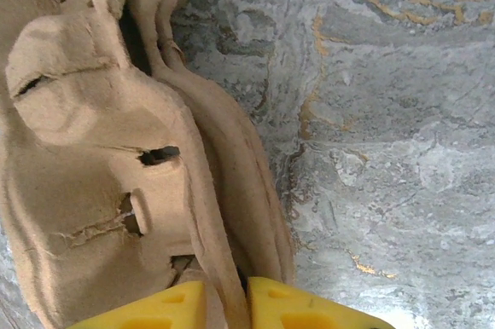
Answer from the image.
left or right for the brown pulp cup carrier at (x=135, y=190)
Left
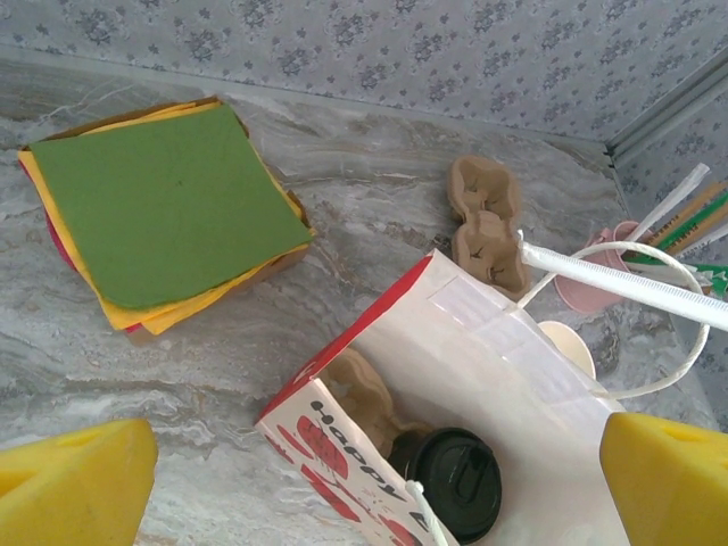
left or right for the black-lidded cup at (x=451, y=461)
Right
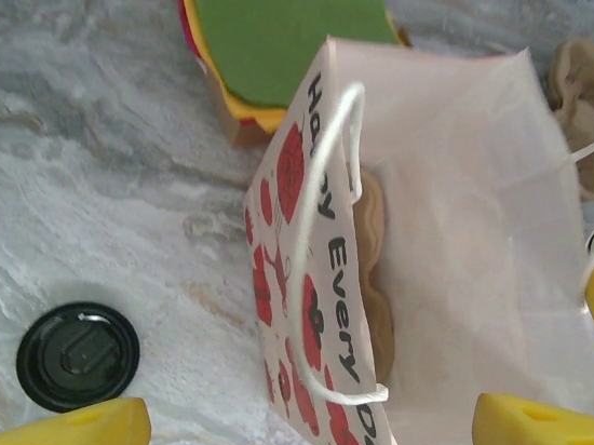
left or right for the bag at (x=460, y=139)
Right
